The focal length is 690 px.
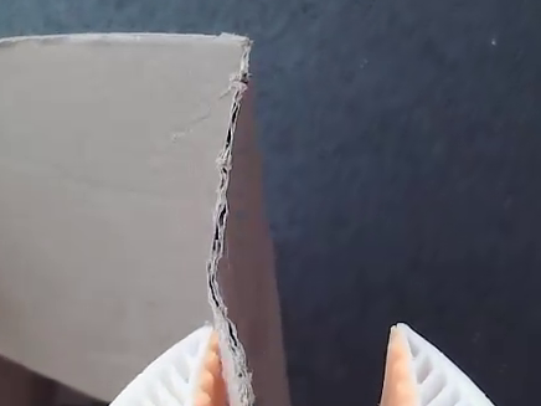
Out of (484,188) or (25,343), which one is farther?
(484,188)

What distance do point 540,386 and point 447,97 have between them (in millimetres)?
130

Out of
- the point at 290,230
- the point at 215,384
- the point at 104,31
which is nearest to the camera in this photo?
the point at 215,384

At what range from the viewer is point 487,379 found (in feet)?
0.84

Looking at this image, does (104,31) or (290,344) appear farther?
(104,31)

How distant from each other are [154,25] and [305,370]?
0.655ft

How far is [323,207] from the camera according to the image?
0.981ft

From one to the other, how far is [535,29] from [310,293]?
15.7 cm

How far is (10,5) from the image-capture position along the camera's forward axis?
412 mm

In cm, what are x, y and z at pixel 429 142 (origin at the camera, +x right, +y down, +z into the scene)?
(6.8, -2.7, 28.8)

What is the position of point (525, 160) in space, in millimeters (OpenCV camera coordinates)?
(107, -19, 270)

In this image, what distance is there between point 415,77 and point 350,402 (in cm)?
14.5

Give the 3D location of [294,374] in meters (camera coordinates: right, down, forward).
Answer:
(0.010, 0.073, 0.287)

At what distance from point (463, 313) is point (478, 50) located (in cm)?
11.7

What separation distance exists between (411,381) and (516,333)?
14.9cm

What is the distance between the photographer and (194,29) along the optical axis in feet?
1.14

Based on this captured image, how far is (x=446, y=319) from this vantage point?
0.882 feet

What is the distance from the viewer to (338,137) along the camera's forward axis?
0.997 feet

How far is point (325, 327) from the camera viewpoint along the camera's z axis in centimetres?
28.7

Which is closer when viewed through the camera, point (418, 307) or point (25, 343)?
point (25, 343)

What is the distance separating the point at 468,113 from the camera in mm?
284

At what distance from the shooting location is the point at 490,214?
27.1 cm

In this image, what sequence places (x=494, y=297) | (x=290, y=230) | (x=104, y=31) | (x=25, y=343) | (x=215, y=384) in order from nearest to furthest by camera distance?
1. (x=215, y=384)
2. (x=25, y=343)
3. (x=494, y=297)
4. (x=290, y=230)
5. (x=104, y=31)
